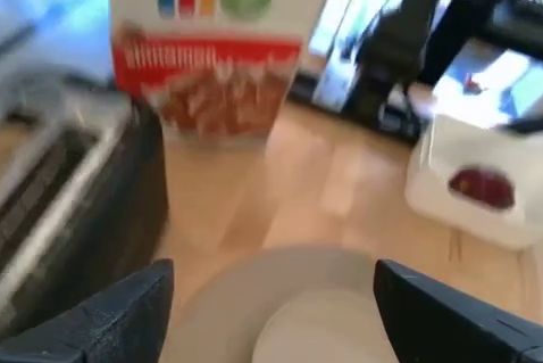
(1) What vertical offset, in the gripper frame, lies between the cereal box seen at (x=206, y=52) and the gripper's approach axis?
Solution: 8 cm up
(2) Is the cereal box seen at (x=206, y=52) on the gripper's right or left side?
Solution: Left
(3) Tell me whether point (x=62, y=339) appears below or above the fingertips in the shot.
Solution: Below
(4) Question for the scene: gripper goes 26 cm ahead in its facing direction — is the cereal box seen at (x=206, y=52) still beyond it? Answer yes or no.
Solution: Yes
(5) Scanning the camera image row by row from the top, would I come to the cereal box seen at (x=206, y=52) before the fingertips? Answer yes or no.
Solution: Yes
